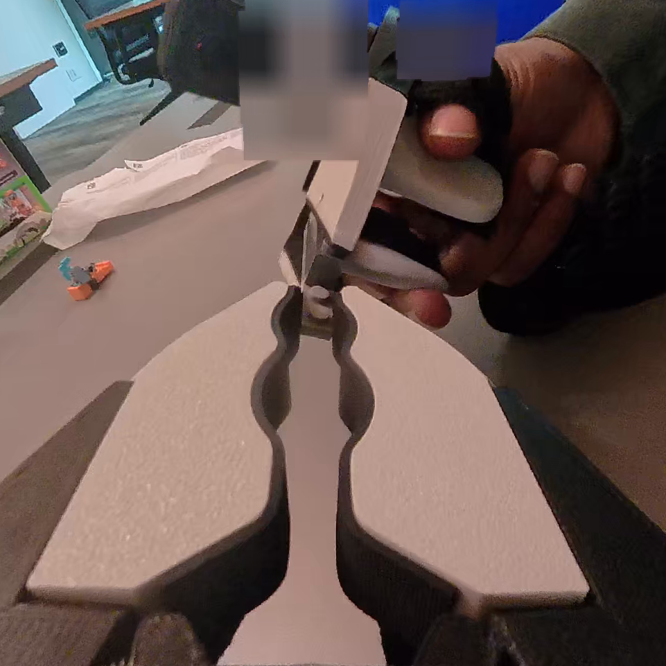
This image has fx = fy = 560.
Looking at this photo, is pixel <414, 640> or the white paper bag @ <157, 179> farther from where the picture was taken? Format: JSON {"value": "white paper bag @ <157, 179>"}
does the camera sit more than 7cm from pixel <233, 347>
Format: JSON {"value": true}
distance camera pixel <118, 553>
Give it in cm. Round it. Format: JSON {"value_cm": 7}
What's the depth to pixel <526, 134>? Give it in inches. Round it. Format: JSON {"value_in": 9}
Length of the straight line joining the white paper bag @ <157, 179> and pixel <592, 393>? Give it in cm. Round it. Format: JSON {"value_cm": 48}
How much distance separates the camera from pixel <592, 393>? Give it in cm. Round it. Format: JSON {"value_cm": 24}
